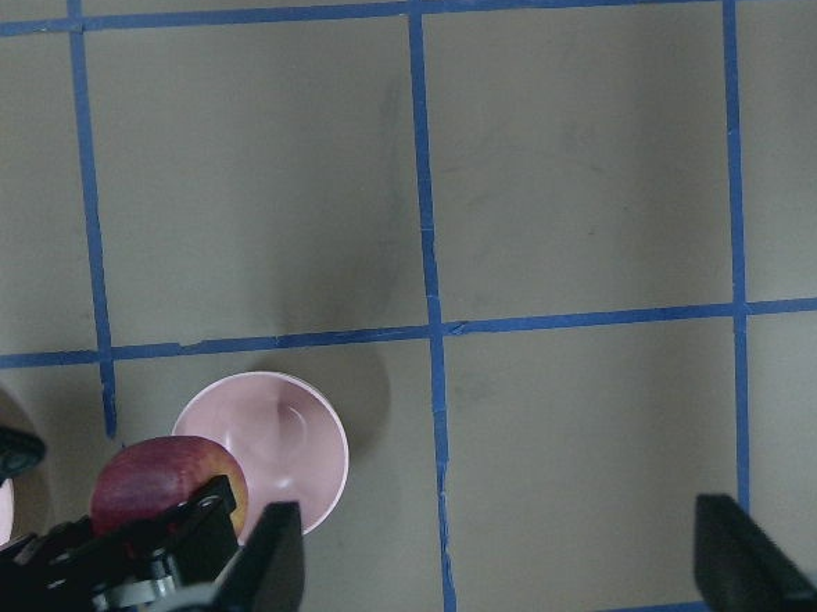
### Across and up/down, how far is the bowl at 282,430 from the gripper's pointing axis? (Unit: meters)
0.138 m to the left and 0.088 m down

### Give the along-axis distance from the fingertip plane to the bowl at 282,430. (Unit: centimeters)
31.4 cm

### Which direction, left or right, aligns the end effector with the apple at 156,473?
Left

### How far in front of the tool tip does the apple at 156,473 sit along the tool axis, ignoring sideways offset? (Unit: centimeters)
16.9 cm

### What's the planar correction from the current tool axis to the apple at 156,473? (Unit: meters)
0.166 m to the left and 0.061 m down

